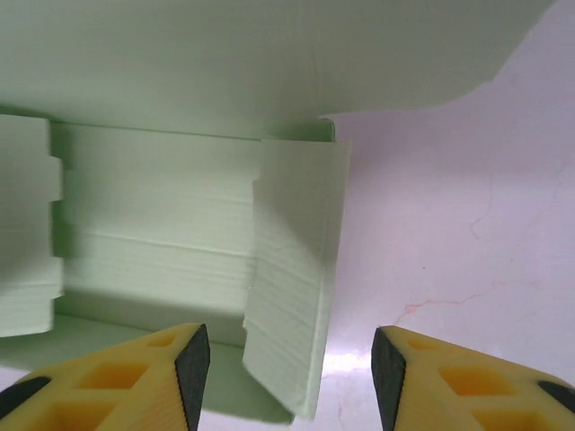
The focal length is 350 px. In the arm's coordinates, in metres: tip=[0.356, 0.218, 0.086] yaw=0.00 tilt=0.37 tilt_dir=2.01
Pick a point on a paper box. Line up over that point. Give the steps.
Paper box: pixel (199, 215)
Going straight down, the gripper lands at: (303, 304)
Error right in the image ≈ -0.054 m
Error up in the image ≈ 0.024 m
Image right, in the arm's axes = (cos(yaw), sin(yaw)) = (cos(0.00), sin(0.00)) = (1.000, 0.000)
Image up, in the arm's axes = (-sin(yaw), cos(yaw)) = (0.000, 1.000)
Move = error right * image right + error up * image up = -0.054 * (1.000, 0.000) + 0.024 * (0.000, 1.000) = (-0.054, 0.024) m
Goal = tip + move = (0.356, 0.218) + (-0.054, 0.024) = (0.302, 0.242) m
Length of the move = sqrt((-0.054)^2 + 0.024^2) = 0.059 m
Lined up to begin with (within 0.02 m)? 0.059 >= 0.02, so no
